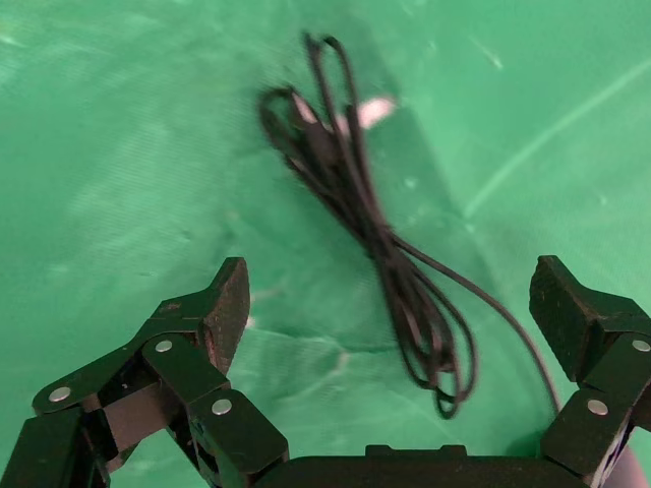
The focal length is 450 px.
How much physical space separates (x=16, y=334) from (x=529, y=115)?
203 millimetres

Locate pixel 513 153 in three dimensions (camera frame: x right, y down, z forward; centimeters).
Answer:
(7.6, -3.7, 17.3)

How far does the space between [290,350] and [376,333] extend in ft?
0.107

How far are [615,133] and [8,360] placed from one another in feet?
0.801

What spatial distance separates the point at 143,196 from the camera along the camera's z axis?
0.522 ft

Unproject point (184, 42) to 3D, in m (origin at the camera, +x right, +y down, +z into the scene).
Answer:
(-0.050, -0.072, 0.162)

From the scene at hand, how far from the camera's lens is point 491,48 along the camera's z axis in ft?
0.571

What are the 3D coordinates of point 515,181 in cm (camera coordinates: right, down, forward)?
(7.7, -2.5, 17.3)

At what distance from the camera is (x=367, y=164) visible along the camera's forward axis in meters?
0.162

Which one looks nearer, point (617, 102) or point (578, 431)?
point (578, 431)

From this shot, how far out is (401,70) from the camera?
0.557 feet

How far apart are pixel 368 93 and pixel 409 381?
111 mm

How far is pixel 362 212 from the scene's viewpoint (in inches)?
6.27

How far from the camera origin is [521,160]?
174mm

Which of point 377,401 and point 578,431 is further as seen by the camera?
point 377,401

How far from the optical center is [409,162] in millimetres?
169

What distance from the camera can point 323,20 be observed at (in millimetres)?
168

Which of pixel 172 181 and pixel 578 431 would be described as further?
pixel 172 181

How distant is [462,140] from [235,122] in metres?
0.086

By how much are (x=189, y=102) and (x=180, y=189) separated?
0.031 meters

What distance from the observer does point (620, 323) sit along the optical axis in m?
0.102
